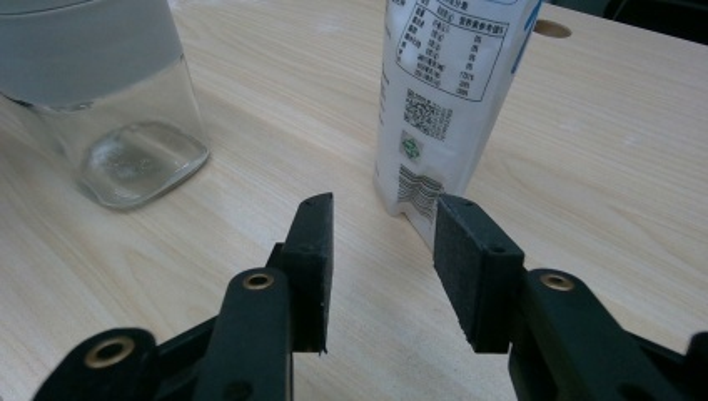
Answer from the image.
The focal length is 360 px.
> Report the depth value at the surface at (667, 142). (Unit: inches) Digits only.
10.7
> Report the depth value at the pouch @ (443, 101). (Unit: inches) Digits only.
5.2
> Report the depth value at the surface at (259, 231). (Unit: inches) Digits only.
7.6
> Report the depth value at the surface at (156, 213). (Unit: inches) Digits only.
7.8
> Report the depth value at the surface at (119, 117). (Unit: inches) Digits only.
6.6
